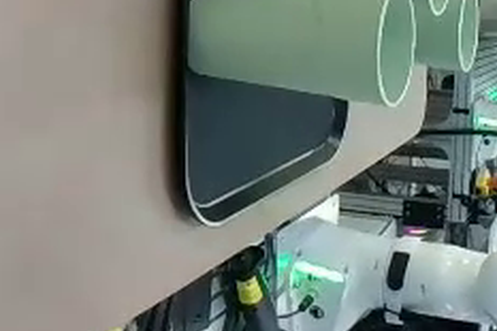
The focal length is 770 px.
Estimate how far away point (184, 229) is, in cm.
59.3
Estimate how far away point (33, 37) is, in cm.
42.1
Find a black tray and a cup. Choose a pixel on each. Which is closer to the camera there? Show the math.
Black tray: at (248, 137), depth ≈ 67.9 cm
Cup: at (329, 41), depth ≈ 51.4 cm
Depths: 51.4 < 67.9
Closer: cup
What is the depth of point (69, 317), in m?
0.462
